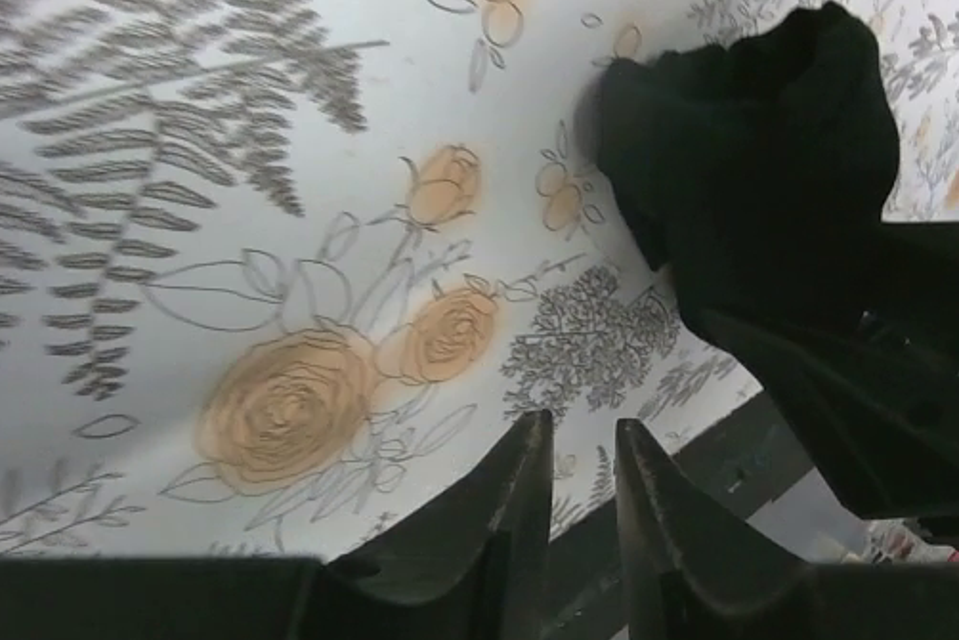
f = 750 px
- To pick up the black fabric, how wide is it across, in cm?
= 7.1
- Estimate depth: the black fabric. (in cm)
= 16.6
